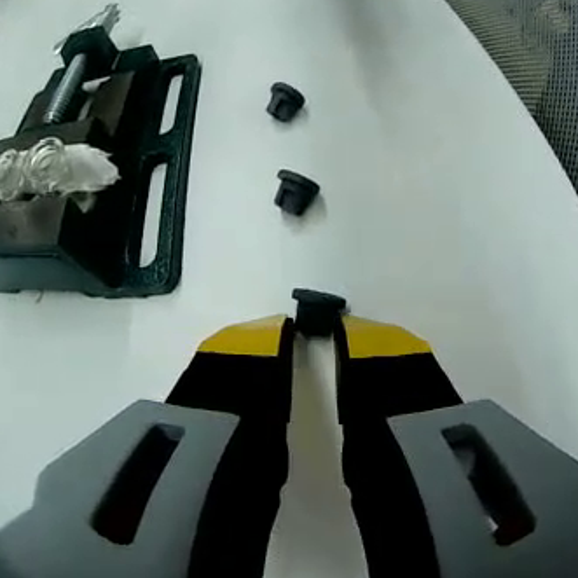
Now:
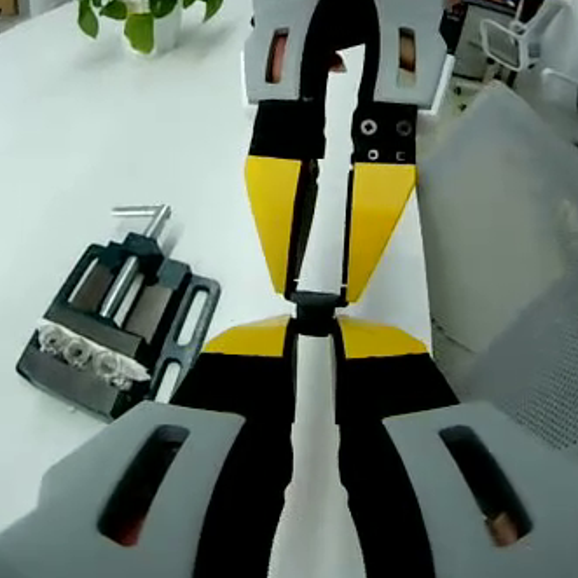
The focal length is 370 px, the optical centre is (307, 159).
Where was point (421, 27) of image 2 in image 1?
moved
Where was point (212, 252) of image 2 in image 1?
[181, 40]
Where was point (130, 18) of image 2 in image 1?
out of view
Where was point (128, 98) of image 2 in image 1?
out of view
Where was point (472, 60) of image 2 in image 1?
out of view
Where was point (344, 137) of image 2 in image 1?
out of view
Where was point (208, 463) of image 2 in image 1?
on the gripper
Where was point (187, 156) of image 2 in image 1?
out of view
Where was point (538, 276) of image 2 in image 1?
out of view
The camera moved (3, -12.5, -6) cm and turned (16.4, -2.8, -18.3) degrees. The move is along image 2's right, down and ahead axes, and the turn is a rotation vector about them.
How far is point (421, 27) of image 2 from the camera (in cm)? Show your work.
Same point in image 1: it moved, so can't triangulate
Estimated depth ≈ 13.5 cm
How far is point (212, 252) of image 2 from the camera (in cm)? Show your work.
Same point in image 1: (181, 40)
Lens distortion: too large to triangulate
Estimated depth ≈ 33.7 cm
